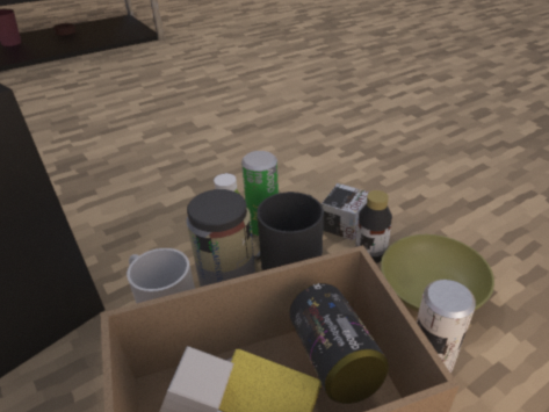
Ranking the spot at pixel x=232, y=337 and the mug at pixel x=289, y=218 by depth, the farther comes out as the mug at pixel x=289, y=218.
Ranking the bottle at pixel x=374, y=225 and the sponge at pixel x=269, y=395 by depth, the farther comes out as the bottle.
Ranking the spot at pixel x=106, y=301 and the spot at pixel x=156, y=164 by depth, the farther comes out as the spot at pixel x=156, y=164.
Ranking the box at pixel x=342, y=210 and the spot at pixel x=296, y=338 by depth, the farther comes out as the box at pixel x=342, y=210.
Ranking the spot at pixel x=351, y=217 and the spot at pixel x=322, y=411 by depth, the farther comes out as the spot at pixel x=351, y=217.
The camera sees the spot at pixel x=305, y=383 at a depth of 448 mm.
